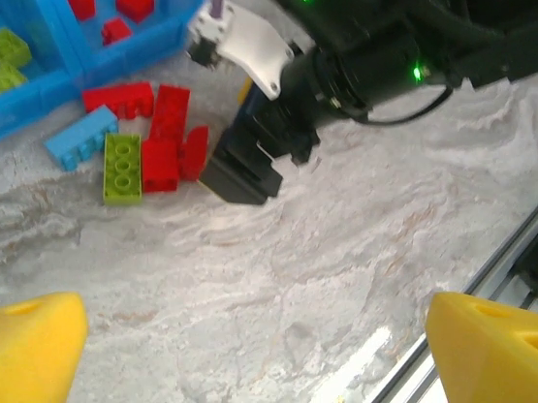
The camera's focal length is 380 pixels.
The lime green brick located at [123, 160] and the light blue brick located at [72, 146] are 4.4 cm apart.
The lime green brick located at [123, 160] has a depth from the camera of 34.2 cm.
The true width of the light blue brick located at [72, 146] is 3.1 cm.
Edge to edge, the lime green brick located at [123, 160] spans 3.2 cm.
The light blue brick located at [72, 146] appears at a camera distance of 32.6 cm.
